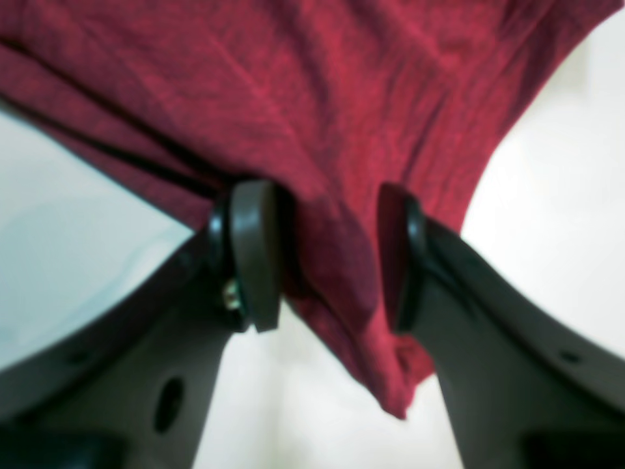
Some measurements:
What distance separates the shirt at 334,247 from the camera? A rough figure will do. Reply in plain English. 4 in from the camera.
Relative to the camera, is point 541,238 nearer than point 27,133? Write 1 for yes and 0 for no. 0
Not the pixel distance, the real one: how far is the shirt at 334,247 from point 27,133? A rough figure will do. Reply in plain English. Straight line: 4 in.
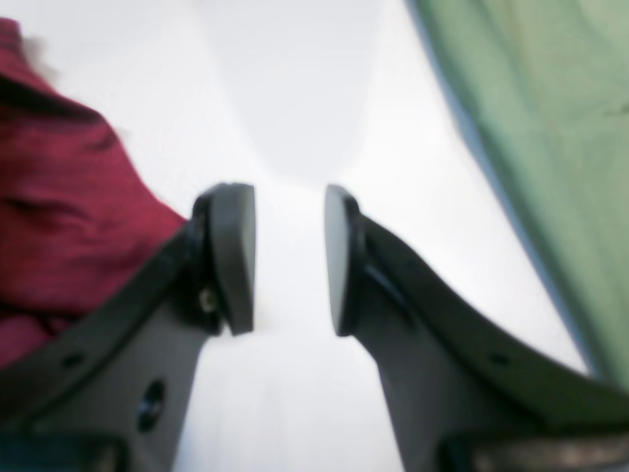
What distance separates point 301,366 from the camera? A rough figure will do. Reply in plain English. 7 in from the camera.
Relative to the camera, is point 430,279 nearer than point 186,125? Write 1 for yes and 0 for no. 1
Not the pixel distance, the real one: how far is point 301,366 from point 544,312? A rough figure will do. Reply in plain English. Straight line: 6 in.
